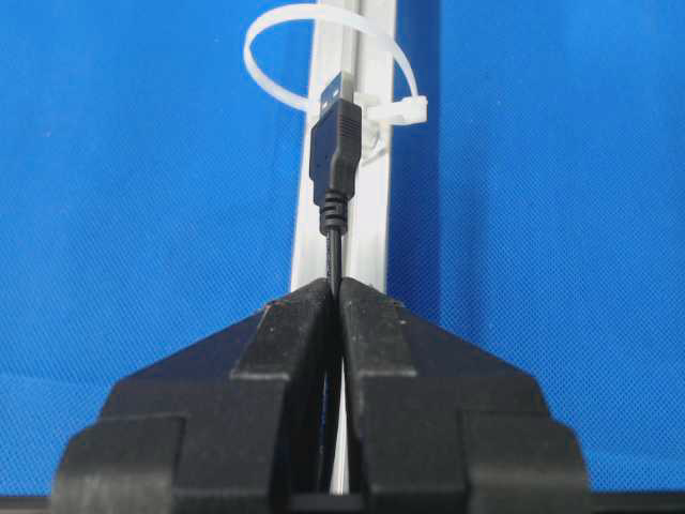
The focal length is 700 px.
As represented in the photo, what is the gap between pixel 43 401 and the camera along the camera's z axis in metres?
0.216

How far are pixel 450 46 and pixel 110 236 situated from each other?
0.156m

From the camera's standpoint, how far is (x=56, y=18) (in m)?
0.275

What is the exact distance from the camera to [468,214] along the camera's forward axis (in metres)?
0.256

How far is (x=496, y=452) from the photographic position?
0.258 feet

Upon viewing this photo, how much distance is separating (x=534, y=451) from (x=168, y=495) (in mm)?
42

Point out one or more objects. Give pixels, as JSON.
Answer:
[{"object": "wire", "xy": [334, 161]}]

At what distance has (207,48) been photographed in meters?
0.277

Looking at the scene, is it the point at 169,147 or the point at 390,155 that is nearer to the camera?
the point at 390,155

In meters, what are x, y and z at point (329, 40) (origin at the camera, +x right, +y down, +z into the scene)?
(-0.003, -0.081, 0.249)

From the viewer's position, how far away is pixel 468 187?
26.1 cm

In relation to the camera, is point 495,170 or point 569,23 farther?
point 569,23

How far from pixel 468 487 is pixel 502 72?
238 mm

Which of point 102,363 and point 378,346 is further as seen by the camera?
point 102,363

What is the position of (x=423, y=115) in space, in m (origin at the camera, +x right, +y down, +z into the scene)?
(0.027, -0.049, 0.224)

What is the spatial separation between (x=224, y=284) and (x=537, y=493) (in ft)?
0.566

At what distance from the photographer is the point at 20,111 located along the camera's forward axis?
10.11 inches

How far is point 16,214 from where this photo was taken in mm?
240
